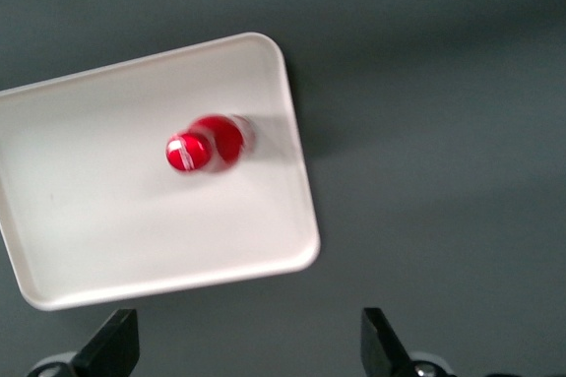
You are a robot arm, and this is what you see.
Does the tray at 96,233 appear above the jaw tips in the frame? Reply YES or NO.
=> YES.
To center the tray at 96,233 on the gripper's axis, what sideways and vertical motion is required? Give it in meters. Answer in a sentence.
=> The alignment correction needed for the tray at 96,233 in the end effector's frame is 0.189 meters to the left and 0.038 meters down.
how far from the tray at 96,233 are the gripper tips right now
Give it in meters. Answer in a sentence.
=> The straight-line distance between the gripper tips and the tray at 96,233 is 0.335 meters.
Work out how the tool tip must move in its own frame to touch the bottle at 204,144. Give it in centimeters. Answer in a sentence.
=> In the tool frame, the offset from the fingertips to the bottle at 204,144 is 4.2 centimeters to the left, 6.6 centimeters up and 15.4 centimeters forward.
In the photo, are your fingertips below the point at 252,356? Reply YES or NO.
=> NO.
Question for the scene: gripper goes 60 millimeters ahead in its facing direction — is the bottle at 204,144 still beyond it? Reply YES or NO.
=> YES
